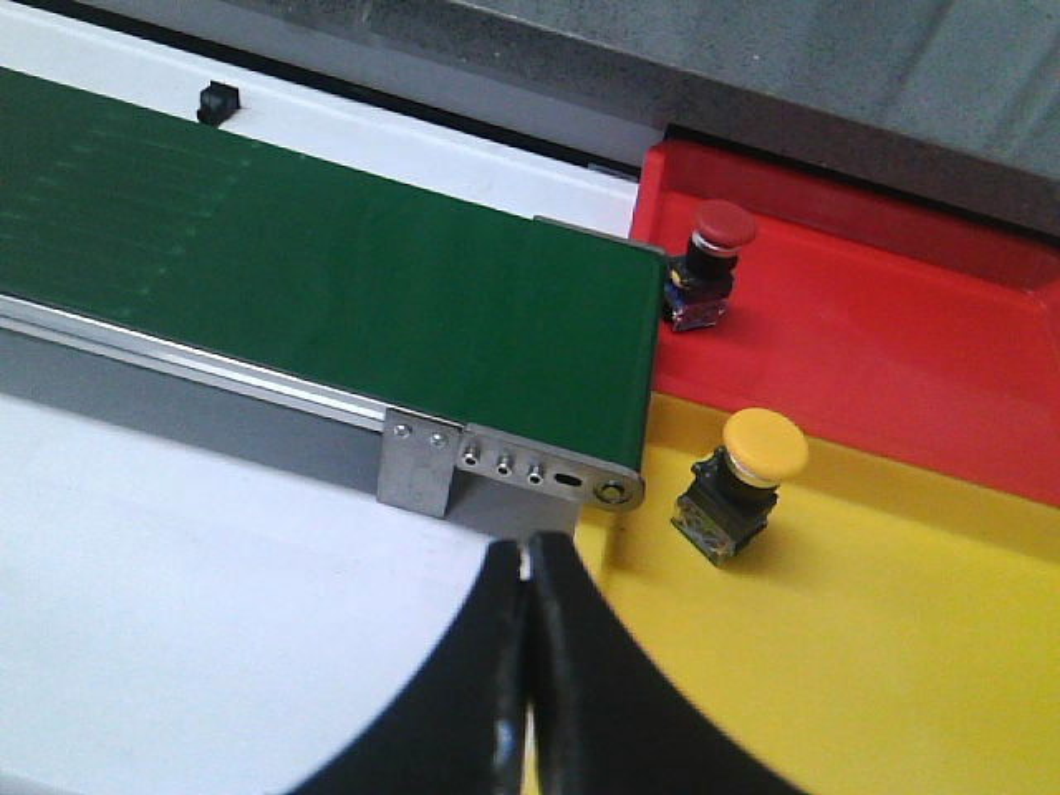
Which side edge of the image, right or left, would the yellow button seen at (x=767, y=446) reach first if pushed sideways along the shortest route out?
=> right
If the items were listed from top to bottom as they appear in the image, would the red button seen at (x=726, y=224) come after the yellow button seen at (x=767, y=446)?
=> no
